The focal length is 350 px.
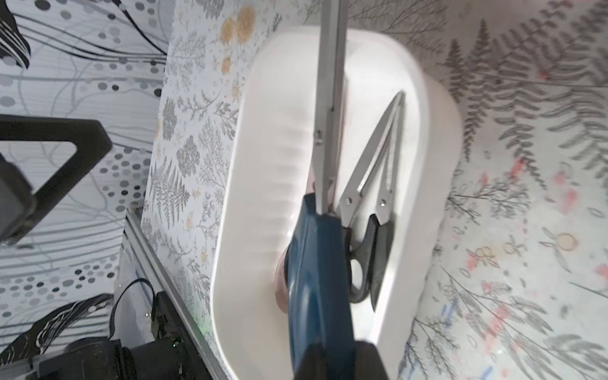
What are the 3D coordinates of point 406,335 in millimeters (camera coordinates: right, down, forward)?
(66, 85, 218)

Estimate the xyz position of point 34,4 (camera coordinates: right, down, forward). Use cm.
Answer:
(-37.0, -24.3, 50.5)

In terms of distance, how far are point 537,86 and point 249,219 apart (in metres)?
0.227

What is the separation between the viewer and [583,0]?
151 millimetres

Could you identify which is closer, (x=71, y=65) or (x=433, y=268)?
(x=433, y=268)

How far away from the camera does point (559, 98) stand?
161mm

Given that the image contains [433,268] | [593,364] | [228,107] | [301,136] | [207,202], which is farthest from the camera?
[207,202]

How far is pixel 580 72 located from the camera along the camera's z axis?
0.504 ft

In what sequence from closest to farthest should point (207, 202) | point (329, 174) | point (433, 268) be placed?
point (329, 174)
point (433, 268)
point (207, 202)

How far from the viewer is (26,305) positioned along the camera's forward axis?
0.693 meters

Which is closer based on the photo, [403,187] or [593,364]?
[593,364]

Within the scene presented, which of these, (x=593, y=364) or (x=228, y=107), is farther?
(x=228, y=107)

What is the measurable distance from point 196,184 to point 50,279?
411mm

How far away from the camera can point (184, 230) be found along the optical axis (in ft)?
1.691

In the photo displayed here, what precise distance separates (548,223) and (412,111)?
10.1 cm

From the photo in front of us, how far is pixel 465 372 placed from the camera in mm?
206

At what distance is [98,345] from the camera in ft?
1.406

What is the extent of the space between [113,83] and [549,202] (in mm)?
649

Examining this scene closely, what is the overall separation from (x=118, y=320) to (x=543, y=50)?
814 mm

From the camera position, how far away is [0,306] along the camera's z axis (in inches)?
26.25

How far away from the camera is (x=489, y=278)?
192mm

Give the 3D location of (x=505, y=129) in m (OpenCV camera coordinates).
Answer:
(0.114, -0.032, 0.182)

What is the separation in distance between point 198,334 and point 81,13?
0.469 m
